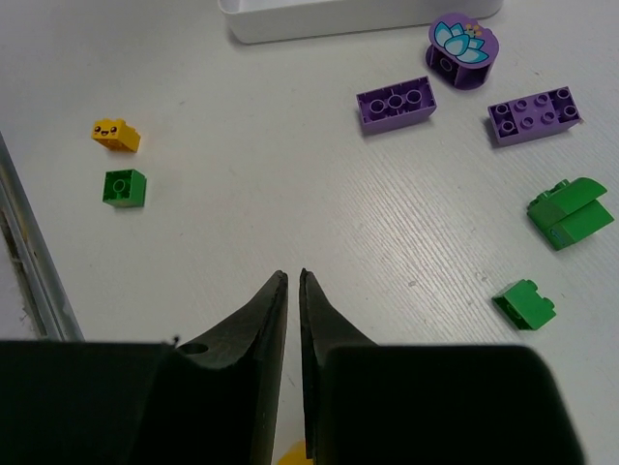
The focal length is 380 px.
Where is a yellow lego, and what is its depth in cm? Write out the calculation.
Position in the image: (117, 136)
Opposite edges: (115, 150), (116, 119)
Span in pixels = √((116 - 115)² + (150 - 119)²) = 31 px
Real span ≈ 3.3 cm
Depth = focal length × real span / span in pixels = 380 × 3.3 / 31 = 40.5 cm
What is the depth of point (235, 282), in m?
0.345
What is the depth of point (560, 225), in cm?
27.4
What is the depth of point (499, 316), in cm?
29.5
